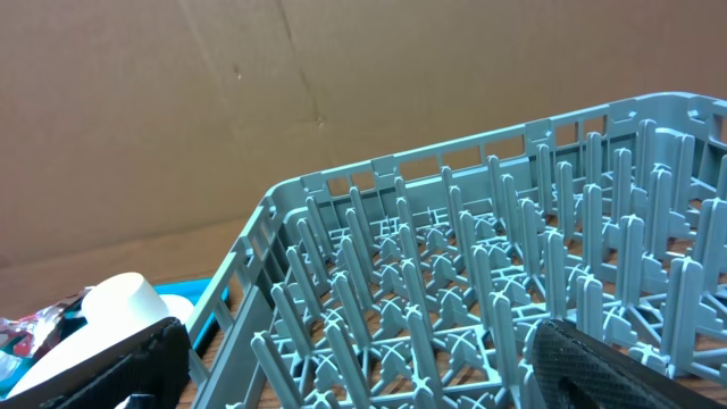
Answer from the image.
Input: Which is closer to where the photo was taken from, pixel x=276, y=159 or pixel x=554, y=312?
A) pixel x=276, y=159
B) pixel x=554, y=312
Output: B
Input: In this picture, how far from the camera is pixel x=25, y=243?
A) 78.2 cm
B) 167.5 cm
Output: A
Input: Looking at this photo, what's the depth of pixel x=599, y=230?
A) 31.6 cm
B) 18.0 cm
Output: A
Input: How far off is pixel x=225, y=190 from whoever took this picture?
A) 35.9 cm
B) 10.2 cm
C) 67.4 cm
D) 19.1 cm
Output: C
Input: Please give distance of pixel x=707, y=216 from pixel x=554, y=312.
A) 25.0 cm
B) 49.1 cm
C) 12.8 cm
Output: C
Input: From the camera, how far is pixel x=389, y=111?
A) 82.9 cm
B) 40.6 cm
C) 58.0 cm
Output: C
Input: Give me the depth of pixel x=707, y=216.
A) 26.6 cm
B) 16.1 cm
Output: A
